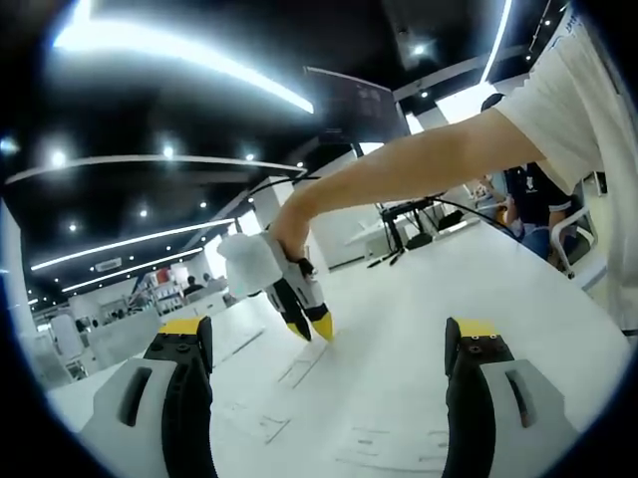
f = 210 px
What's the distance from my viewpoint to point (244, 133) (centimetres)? 288.3 cm.
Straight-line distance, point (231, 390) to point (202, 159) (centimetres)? 338.1 cm.
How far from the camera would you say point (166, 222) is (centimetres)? 388.5 cm.
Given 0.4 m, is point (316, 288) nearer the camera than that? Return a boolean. True
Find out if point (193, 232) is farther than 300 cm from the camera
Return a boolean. True
